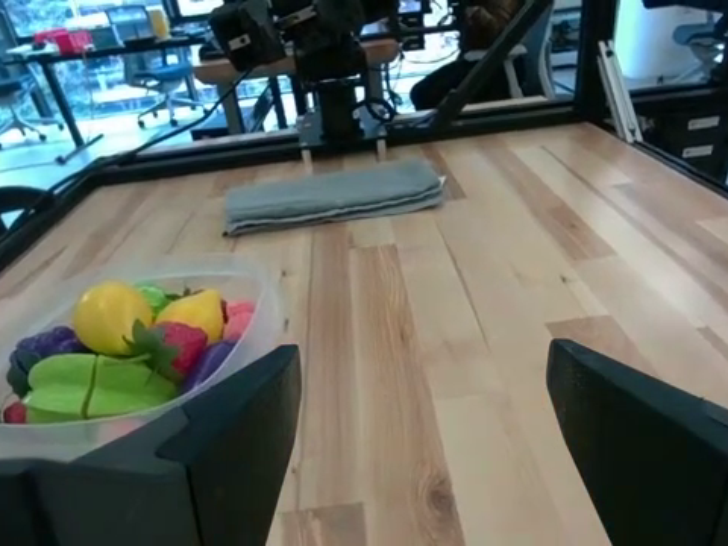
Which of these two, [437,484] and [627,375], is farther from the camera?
[437,484]

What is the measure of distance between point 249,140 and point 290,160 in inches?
4.10

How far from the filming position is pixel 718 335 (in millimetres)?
301

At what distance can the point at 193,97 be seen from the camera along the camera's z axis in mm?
3942

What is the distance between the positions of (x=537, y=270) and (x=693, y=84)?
57.3 centimetres

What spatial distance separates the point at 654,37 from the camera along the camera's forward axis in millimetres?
3790

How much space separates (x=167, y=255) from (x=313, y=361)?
0.245 m

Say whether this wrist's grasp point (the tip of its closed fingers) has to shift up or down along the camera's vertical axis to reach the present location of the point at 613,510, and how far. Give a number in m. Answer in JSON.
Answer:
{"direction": "down", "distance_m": 0.020}

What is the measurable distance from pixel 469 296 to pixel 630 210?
0.209 metres

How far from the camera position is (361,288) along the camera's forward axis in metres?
0.399

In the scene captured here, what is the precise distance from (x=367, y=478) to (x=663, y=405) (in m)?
0.200

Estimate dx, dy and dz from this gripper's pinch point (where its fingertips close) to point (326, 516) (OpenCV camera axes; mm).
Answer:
(-31, 96, 124)

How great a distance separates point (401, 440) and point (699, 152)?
73.2 cm

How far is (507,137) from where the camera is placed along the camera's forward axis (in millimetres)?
695

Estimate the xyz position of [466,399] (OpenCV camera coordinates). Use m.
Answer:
(0.060, 0.074, 0.285)

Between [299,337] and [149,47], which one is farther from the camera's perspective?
[149,47]

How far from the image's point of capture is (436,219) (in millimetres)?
494

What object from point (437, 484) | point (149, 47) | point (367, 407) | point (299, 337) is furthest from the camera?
point (149, 47)

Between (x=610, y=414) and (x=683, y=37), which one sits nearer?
(x=610, y=414)

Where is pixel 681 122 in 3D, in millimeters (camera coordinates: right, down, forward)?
(471, -224, 711)

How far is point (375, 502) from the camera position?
23.6 centimetres

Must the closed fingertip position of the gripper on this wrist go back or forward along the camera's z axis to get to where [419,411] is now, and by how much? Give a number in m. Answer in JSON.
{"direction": "forward", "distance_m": 0.172}

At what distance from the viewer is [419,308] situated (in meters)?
0.366

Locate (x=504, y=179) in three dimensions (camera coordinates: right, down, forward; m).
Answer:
(0.161, -0.107, 0.559)

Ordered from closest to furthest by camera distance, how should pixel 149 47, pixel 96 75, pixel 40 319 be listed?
1. pixel 40 319
2. pixel 149 47
3. pixel 96 75

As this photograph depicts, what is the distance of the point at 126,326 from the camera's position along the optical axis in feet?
0.937

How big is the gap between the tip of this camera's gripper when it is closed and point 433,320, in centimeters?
24.6
